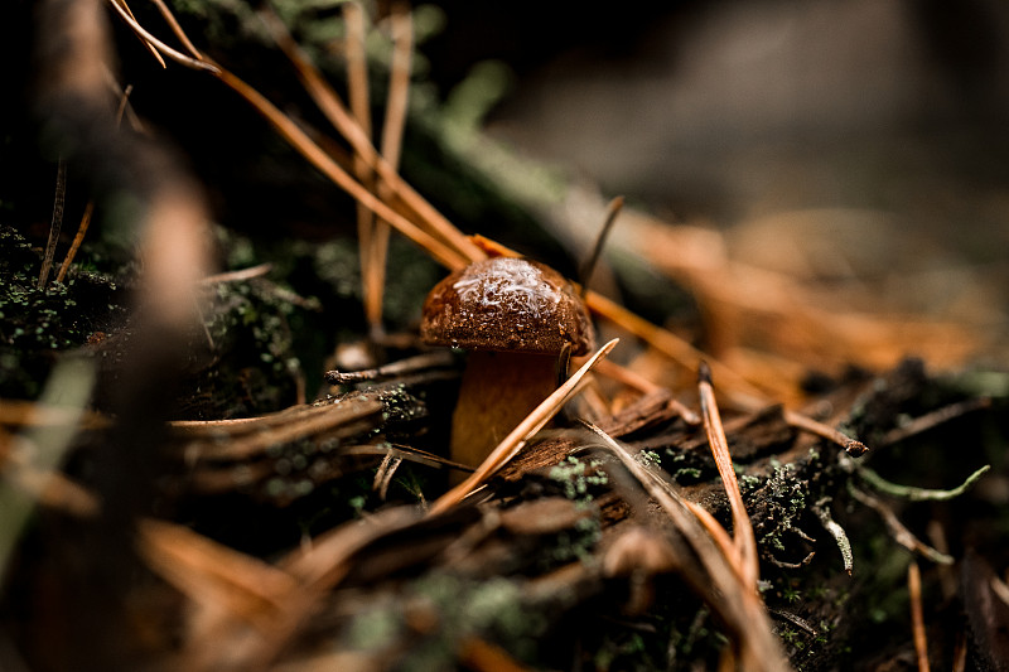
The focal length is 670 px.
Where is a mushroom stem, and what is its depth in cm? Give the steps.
Pixel: (497, 399)
Endpoints: (452, 458), (535, 354)
Span in pixels = sqrt((535 - 452)^2 + (458 - 354)^2) = 133 px
Physical span: about 1.7 cm
Distance = focal length * physical span / span in pixels = 670 * 1.7 / 133 = 8.6 cm
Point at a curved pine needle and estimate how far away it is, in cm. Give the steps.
Pixel: (521, 434)
Endpoints: (433, 515), (617, 338)
Span in pixels = sqrt((617 - 433)^2 + (515 - 338)^2) = 255 px
Physical span: about 2.8 cm
Distance = focal length * physical span / span in pixels = 670 * 2.8 / 255 = 7.4 cm
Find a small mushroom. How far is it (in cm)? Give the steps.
Pixel: (503, 343)
Endpoints: (473, 464), (524, 260)
Span in pixels = sqrt((524 - 473)^2 + (464 - 260)^2) = 210 px
Physical span: about 2.5 cm
Distance = focal length * physical span / span in pixels = 670 * 2.5 / 210 = 8.0 cm
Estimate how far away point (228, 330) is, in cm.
8.4
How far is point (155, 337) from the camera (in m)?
0.053
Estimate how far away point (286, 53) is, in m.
0.106
